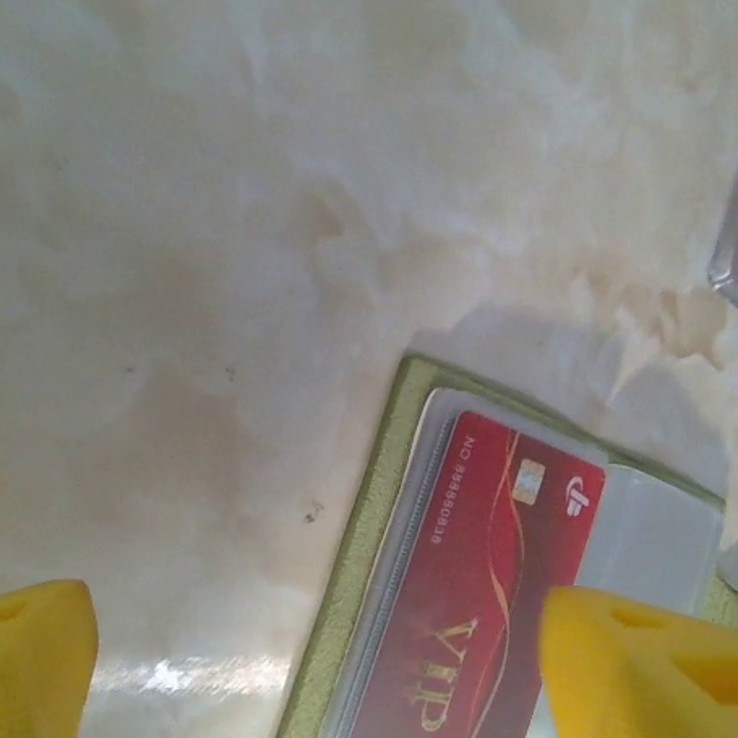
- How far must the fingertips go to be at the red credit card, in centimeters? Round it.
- 9 cm
